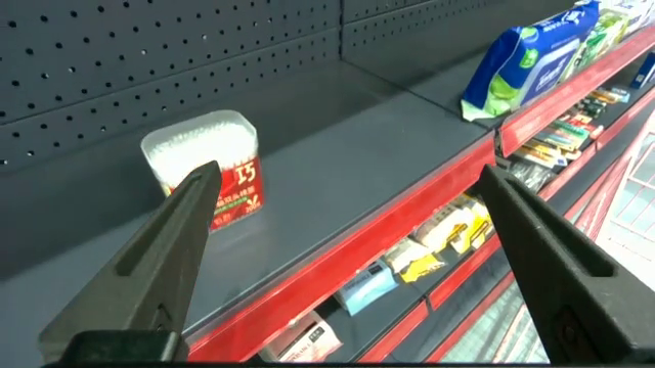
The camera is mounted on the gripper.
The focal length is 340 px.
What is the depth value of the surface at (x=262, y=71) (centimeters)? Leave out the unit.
53.0

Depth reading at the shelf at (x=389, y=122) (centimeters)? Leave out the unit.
45.1

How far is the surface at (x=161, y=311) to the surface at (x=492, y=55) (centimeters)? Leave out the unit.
43.6

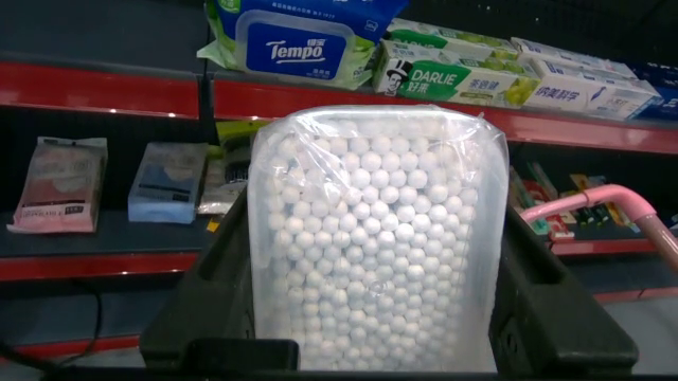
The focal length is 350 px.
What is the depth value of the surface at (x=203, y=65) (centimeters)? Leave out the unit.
38.4

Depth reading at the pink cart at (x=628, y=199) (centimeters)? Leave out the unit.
51.7

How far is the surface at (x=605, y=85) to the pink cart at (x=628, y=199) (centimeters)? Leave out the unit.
17.2

